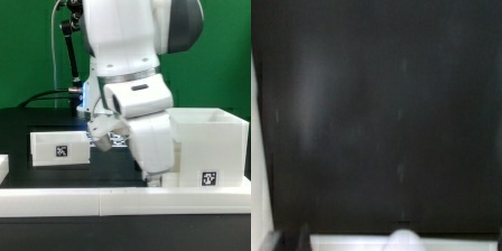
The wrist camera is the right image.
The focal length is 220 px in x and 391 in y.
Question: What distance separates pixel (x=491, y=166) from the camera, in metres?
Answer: Looks like 0.100 m.

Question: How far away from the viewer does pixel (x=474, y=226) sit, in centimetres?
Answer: 10.2 cm.

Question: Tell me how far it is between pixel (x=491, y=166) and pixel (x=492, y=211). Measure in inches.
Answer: Roughly 0.6 in in a straight line.

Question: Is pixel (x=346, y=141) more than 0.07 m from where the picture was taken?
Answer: yes

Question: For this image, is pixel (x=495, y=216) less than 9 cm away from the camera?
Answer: no

